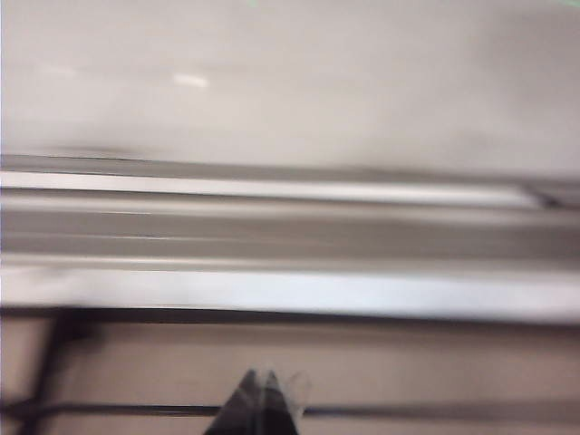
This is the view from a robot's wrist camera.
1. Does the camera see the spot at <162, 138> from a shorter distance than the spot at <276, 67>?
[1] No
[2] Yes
[1]
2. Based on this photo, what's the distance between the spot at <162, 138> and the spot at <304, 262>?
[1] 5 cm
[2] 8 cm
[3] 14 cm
[3]
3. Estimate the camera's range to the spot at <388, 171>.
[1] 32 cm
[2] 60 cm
[1]
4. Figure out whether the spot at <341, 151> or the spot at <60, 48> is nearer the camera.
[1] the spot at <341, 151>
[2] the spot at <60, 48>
[2]
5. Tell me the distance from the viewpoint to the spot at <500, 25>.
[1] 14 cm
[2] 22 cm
[2]
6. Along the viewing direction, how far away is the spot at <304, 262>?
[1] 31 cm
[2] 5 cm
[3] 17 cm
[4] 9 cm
[1]
